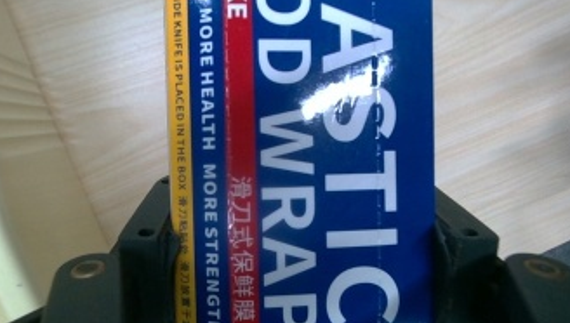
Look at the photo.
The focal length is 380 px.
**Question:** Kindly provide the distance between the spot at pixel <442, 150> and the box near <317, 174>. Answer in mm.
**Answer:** 285 millimetres

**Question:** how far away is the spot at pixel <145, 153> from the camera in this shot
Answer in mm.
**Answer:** 267 millimetres

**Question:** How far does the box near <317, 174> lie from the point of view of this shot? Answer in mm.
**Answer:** 79 millimetres

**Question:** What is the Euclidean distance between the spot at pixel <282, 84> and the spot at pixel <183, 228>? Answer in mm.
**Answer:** 36 millimetres

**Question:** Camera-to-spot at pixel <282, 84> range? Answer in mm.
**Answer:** 79 millimetres

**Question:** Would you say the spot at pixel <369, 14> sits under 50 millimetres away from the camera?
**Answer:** No

